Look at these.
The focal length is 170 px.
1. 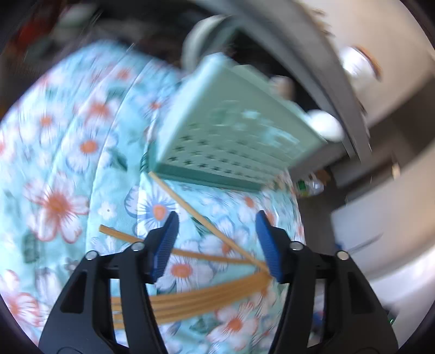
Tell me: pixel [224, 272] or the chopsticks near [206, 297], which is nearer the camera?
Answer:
the chopsticks near [206, 297]
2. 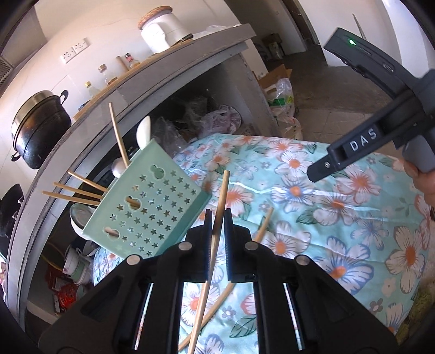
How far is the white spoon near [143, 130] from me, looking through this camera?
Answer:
about 8.6 inches
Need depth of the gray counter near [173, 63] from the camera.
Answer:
about 14.4 inches
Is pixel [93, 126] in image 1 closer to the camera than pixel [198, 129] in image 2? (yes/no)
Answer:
yes
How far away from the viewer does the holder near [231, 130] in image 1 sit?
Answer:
about 5.9 inches
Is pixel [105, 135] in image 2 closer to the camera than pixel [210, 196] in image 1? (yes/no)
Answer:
no
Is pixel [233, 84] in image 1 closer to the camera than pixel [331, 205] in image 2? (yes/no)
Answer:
yes
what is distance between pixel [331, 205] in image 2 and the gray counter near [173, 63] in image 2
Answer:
about 18.4 inches
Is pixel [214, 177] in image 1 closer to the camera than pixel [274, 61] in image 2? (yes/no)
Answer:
yes
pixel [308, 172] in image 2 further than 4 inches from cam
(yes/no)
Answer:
yes
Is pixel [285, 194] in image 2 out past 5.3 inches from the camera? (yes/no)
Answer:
yes
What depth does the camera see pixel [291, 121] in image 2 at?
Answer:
about 32.4 inches
